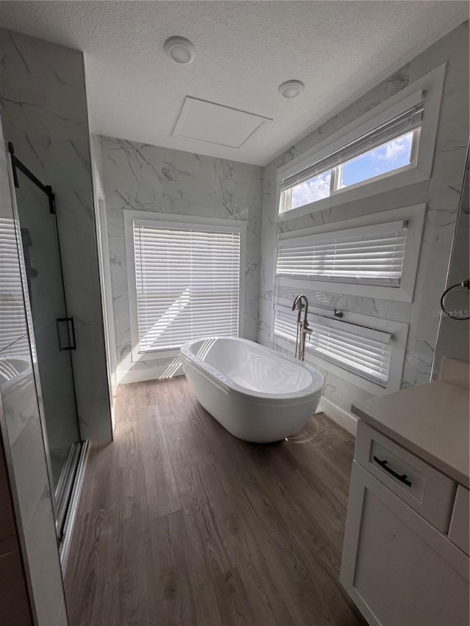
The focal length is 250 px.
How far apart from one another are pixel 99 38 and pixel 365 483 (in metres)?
2.71

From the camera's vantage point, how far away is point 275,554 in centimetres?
130

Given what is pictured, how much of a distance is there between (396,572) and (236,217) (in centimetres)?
331

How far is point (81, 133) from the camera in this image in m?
1.72

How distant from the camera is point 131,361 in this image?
3127mm

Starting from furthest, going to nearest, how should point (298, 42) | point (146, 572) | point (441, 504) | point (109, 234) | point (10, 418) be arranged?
point (109, 234) → point (298, 42) → point (146, 572) → point (441, 504) → point (10, 418)

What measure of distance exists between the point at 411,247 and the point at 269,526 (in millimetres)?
1955

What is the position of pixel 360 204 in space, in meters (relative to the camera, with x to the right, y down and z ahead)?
(1.02, -0.88, 2.05)

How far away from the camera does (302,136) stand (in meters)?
2.58

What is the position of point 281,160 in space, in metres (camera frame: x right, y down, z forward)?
(0.55, -1.80, 2.98)

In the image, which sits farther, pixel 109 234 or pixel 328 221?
pixel 109 234

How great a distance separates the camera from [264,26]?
144 centimetres

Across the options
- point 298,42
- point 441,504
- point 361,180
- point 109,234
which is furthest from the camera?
point 109,234

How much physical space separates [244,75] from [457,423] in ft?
7.78

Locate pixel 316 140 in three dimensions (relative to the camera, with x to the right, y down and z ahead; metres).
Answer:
(0.79, -1.67, 2.44)

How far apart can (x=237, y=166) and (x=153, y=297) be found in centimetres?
197

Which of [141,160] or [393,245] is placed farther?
[141,160]

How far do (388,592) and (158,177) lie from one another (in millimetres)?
3533

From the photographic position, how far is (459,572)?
0.67 meters

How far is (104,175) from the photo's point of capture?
8.89ft

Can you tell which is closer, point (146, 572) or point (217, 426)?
point (146, 572)

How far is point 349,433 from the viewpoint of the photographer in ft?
7.39

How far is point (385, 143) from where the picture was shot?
1.88 metres
